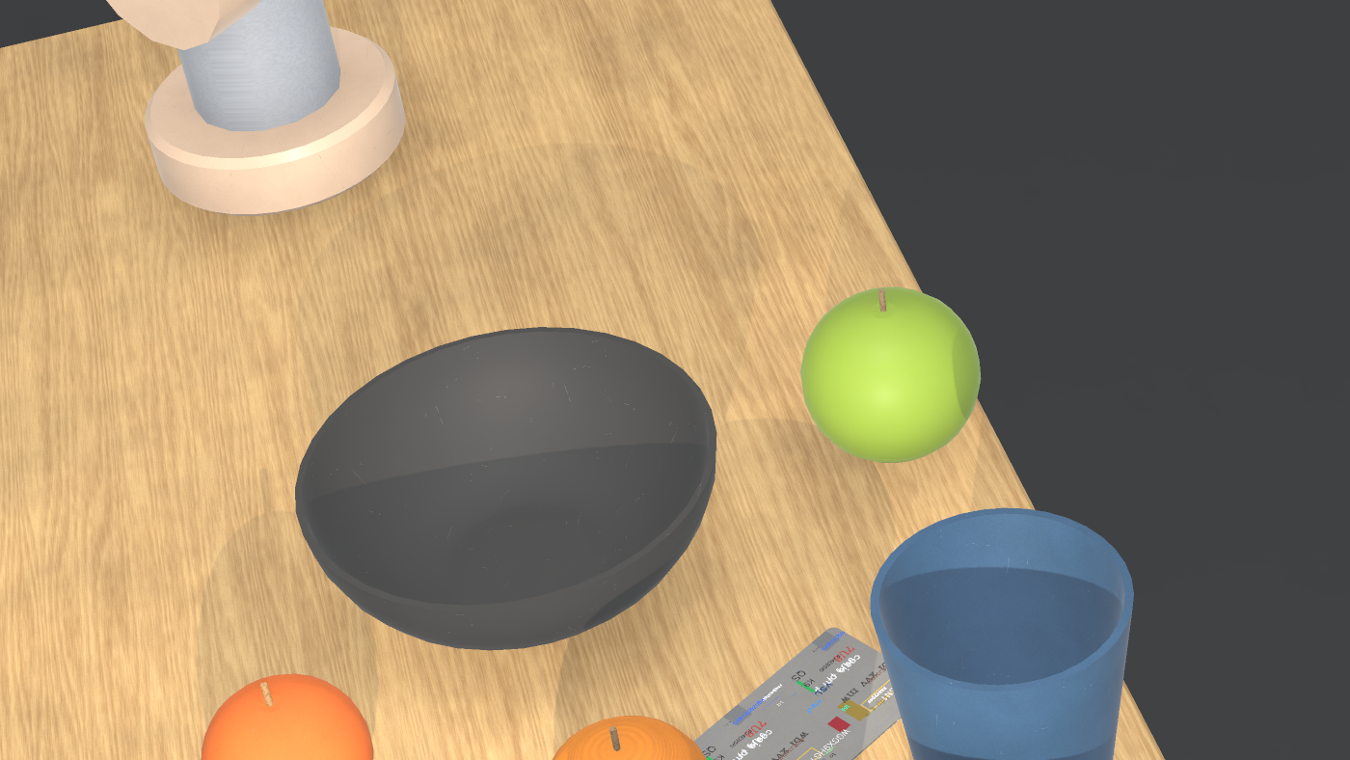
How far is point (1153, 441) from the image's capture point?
8.137 ft

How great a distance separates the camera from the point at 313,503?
3.620ft

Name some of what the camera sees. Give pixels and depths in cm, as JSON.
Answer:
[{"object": "card", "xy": [810, 707], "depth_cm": 104.3}]

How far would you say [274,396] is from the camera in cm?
123.9

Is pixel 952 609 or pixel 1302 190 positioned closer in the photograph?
pixel 952 609

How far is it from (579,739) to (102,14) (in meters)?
2.528

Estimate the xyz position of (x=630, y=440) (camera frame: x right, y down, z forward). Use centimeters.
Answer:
(-1.9, 2.5, 114.7)

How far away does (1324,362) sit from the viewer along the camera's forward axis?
8.312 ft

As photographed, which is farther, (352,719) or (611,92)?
(611,92)

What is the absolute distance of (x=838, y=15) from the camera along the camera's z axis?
311.2cm

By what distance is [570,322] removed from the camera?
4.107 ft

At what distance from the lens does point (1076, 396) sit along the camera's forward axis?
8.341 ft

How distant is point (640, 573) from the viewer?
104.1cm

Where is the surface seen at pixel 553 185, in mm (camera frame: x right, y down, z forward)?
(-59, -95, 1339)

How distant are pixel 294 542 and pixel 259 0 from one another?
29.2 cm

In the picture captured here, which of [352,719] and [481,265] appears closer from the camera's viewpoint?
[352,719]

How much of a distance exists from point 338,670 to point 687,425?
173mm

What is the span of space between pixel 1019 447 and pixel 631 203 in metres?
1.236
